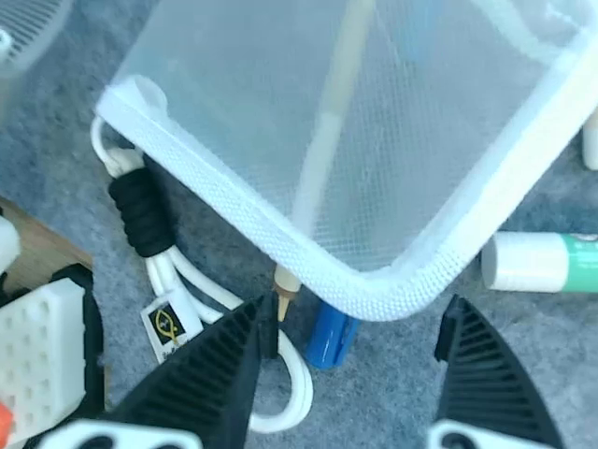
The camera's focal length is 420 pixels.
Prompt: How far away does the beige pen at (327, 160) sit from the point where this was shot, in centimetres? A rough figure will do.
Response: 16

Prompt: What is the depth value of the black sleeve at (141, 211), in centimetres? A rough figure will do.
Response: 16

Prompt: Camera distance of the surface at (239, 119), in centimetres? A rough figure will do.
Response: 16

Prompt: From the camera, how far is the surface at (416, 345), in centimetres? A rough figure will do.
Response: 16

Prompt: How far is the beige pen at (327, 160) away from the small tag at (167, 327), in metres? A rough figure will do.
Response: 0.09

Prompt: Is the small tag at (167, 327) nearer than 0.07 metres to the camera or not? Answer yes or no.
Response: no

